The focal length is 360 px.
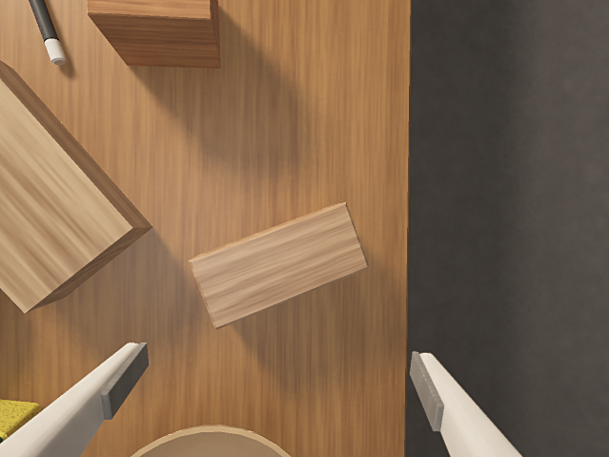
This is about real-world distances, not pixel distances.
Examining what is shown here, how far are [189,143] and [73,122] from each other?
2.60 inches

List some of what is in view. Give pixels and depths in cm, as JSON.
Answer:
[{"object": "block", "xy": [278, 264], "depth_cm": 19.1}]

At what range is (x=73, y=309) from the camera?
21.2cm

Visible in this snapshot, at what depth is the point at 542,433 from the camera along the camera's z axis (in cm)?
39.8

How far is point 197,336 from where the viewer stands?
22.3 centimetres

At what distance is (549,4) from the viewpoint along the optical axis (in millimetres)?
395

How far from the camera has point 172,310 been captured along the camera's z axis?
8.70 inches

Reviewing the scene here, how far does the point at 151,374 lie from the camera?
0.720 feet

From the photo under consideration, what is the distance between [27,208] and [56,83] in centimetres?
8.4

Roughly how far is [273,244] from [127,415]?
5.56 inches

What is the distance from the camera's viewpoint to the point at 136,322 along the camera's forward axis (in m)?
0.22

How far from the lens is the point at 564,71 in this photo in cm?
37.5

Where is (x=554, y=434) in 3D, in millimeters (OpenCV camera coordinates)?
(266, 219, 383)

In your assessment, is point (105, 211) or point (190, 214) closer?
point (105, 211)

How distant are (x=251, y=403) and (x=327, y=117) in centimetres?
18.9

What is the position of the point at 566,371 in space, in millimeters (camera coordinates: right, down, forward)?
(269, 147, 369)

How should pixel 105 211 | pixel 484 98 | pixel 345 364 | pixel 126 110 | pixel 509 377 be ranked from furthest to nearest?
pixel 484 98, pixel 509 377, pixel 345 364, pixel 126 110, pixel 105 211

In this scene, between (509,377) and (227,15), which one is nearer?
(227,15)
